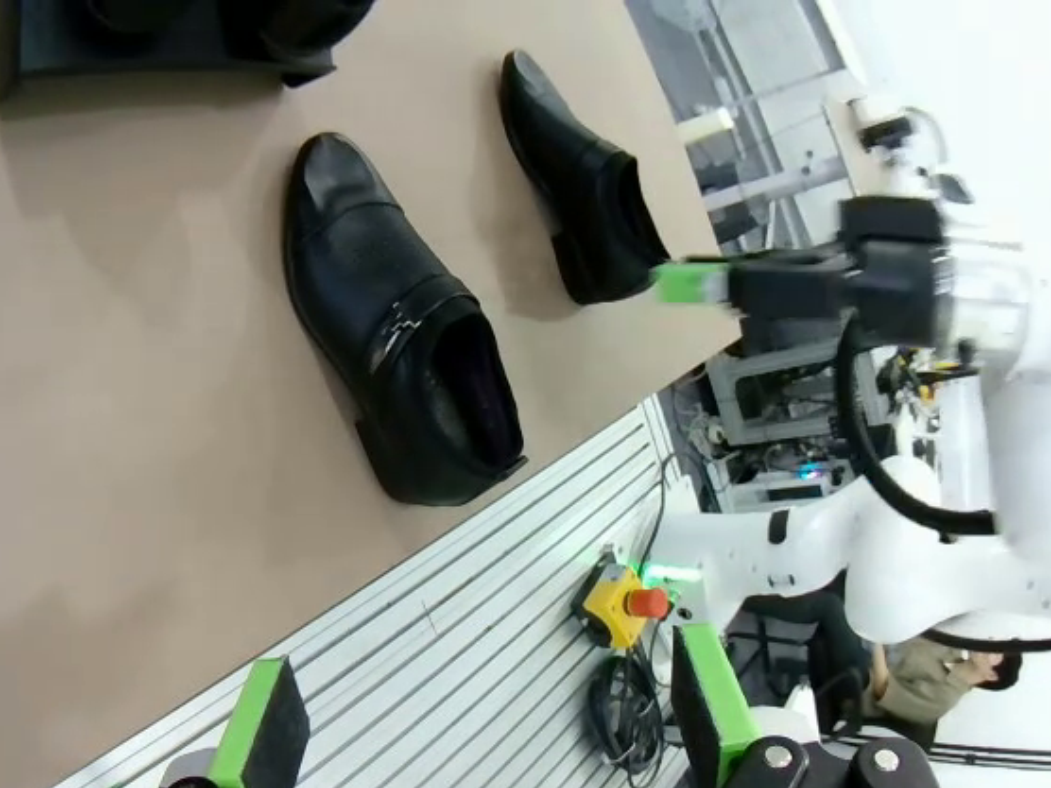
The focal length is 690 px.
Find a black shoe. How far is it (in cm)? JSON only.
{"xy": [392, 320], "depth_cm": 41.5}
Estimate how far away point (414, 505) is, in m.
0.50
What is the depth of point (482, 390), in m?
0.45
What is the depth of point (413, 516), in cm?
50.1
